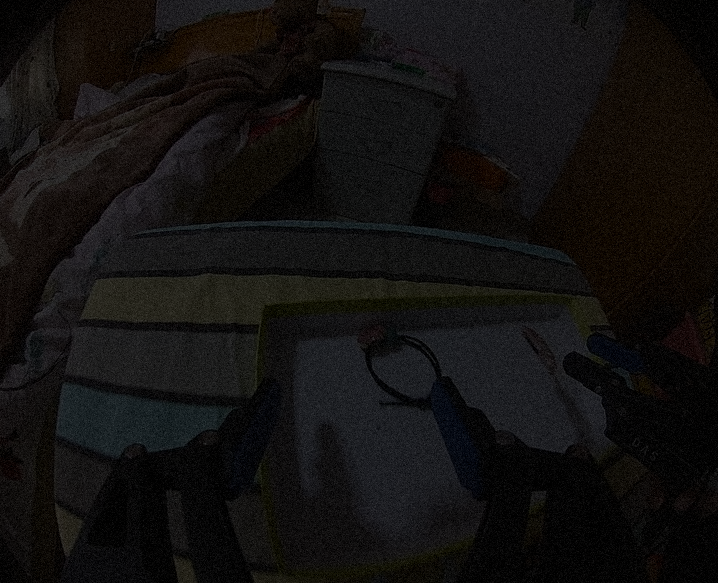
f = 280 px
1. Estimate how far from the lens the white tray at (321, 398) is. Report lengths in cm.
15.7
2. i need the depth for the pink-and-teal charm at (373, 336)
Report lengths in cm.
17.7
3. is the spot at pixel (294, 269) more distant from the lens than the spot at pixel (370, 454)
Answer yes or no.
yes
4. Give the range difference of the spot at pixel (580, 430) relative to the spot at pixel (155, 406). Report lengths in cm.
3.4
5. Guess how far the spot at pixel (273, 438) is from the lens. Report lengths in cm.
13.5
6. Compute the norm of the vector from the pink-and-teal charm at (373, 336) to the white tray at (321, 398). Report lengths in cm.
5.1
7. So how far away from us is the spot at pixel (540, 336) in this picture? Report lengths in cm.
21.6
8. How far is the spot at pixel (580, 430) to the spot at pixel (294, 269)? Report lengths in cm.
28.8
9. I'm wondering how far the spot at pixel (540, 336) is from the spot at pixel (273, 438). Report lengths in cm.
23.4
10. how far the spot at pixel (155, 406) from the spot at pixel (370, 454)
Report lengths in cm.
14.0
